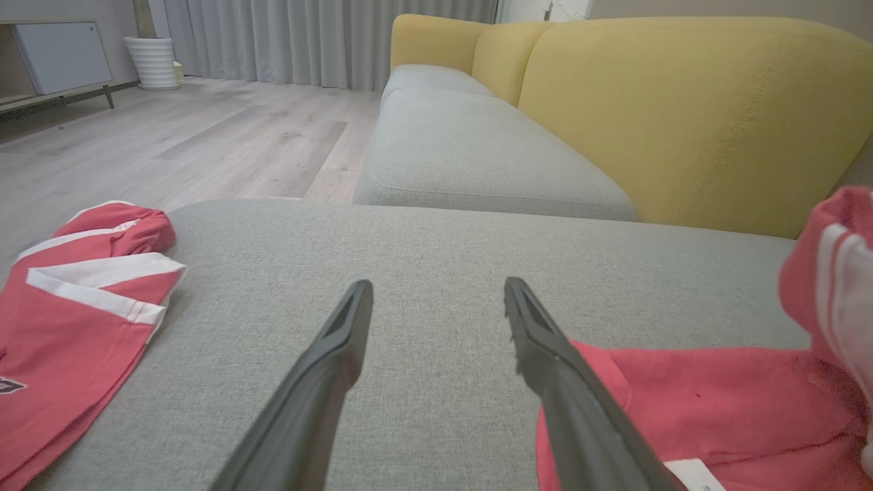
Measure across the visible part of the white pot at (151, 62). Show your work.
Physical size ≈ 29.4 cm
Opposite edges: (134, 65), (174, 59)
Size in pixels = √((174 - 134)² + (65 - 59)²) = 40 px
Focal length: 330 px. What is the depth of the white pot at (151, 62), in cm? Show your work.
Distance from the camera = focal length × physical size / size in pixels = 330 × 29.4 / 40 = 242.6 cm
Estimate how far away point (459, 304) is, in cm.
27.6
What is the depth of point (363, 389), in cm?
20.8
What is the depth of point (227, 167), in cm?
141.7
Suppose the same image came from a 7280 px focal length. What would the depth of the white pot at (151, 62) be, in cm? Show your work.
Distance from the camera = focal length × physical size / size in pixels = 7280 × 29.4 / 40 = 5350.8 cm
